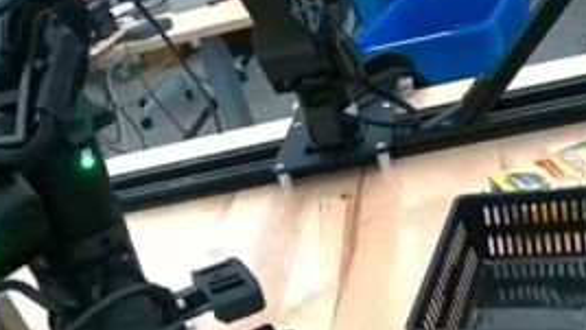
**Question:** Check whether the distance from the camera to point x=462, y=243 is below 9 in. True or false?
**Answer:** false

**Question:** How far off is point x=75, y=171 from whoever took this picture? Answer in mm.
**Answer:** 361 mm

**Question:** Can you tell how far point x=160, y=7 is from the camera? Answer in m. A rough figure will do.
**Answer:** 2.33 m

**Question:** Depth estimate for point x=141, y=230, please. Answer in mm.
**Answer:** 764 mm

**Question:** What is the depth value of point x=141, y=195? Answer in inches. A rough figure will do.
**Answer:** 32 in

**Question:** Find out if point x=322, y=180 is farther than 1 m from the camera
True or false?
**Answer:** false

